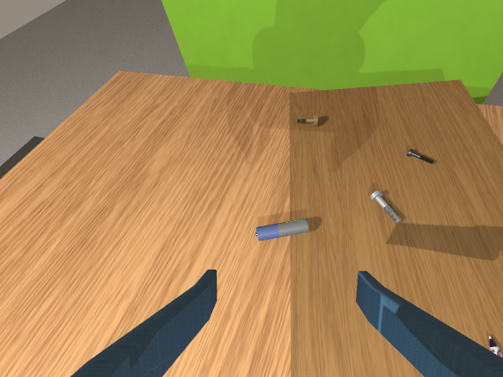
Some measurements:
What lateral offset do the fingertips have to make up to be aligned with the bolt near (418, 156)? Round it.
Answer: Probably 20 centimeters right.
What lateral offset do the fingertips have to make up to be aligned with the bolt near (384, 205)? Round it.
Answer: Probably 14 centimeters right.
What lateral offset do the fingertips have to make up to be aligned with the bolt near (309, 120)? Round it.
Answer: Probably 5 centimeters right.
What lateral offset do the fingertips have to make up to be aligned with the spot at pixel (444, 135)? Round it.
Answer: Probably 26 centimeters right.
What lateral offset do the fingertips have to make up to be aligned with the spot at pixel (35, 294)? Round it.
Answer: Probably 31 centimeters left.
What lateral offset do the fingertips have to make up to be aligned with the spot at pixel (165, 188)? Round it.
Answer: Probably 18 centimeters left.
